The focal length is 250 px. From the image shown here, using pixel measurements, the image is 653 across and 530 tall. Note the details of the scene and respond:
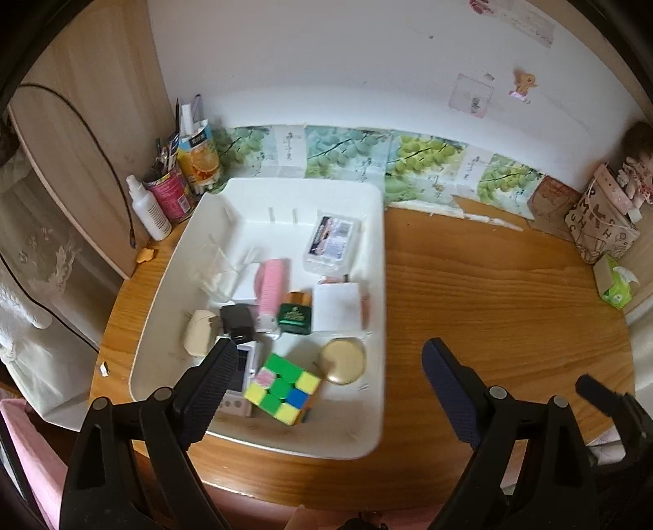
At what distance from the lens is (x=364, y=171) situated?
462 mm

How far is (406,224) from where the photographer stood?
39.5cm

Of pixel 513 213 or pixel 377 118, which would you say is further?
pixel 513 213

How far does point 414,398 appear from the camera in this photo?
0.256 metres

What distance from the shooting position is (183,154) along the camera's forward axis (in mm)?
343

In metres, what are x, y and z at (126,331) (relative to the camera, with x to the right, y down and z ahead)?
(-0.311, 0.091, 0.289)

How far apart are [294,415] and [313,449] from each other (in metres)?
0.037

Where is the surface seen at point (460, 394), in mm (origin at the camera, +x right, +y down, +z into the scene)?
(46, 42, 71)

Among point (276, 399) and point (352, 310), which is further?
point (352, 310)

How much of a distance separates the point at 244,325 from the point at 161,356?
11.0 centimetres

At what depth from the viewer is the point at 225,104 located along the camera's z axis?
13.96 inches

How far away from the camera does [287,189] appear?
33.4 centimetres

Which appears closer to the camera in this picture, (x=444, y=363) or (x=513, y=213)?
(x=444, y=363)

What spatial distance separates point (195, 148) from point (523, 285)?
608 mm

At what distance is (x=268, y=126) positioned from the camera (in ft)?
1.298

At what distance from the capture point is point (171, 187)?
34.3 cm

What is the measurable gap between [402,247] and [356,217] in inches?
3.30

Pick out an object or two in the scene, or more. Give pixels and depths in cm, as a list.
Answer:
- calculator [241, 379]: 24.2 cm
- bin [380, 285]: 23.9 cm
- cube [282, 387]: 21.3 cm
- round tin [343, 361]: 26.5 cm
